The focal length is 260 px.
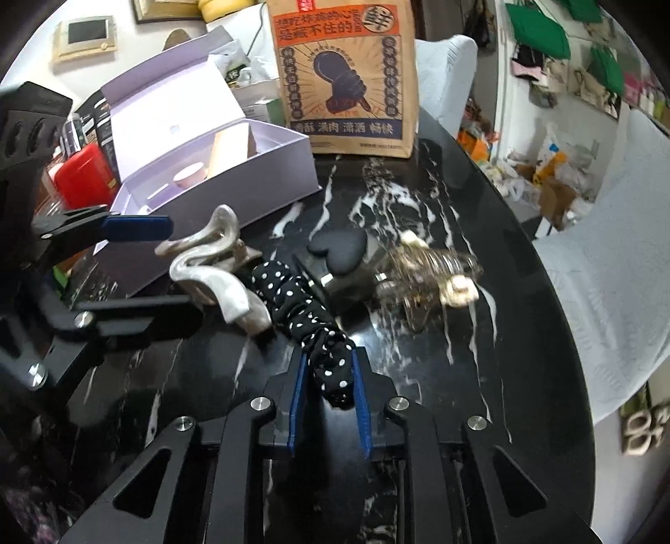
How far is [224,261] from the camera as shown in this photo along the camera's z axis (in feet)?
0.526

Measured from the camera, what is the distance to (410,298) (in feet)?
0.419

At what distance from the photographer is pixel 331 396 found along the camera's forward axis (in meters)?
0.114

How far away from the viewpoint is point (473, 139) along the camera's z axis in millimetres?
1381

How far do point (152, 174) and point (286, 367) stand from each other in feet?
1.211

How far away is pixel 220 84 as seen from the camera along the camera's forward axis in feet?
1.040

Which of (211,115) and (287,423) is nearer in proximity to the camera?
(287,423)

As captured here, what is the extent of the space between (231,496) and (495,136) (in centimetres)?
209.0

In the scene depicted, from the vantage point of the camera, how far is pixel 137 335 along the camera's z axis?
0.069 metres

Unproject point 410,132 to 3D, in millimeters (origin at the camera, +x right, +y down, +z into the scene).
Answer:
(91, -173, 243)

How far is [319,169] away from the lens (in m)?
0.277

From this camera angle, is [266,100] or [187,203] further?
[266,100]

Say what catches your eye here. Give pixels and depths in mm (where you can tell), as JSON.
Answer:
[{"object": "black polka-dot hair clip", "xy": [310, 305], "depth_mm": 128}, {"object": "black heart-shaped clip", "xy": [337, 249], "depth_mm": 136}, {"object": "red canister", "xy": [81, 175]}]

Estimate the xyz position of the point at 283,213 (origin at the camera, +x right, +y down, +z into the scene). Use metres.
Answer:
(-0.043, -0.066, 0.228)

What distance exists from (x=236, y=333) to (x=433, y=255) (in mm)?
123

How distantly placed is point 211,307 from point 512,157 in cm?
216.2

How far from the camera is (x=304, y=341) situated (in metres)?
0.121
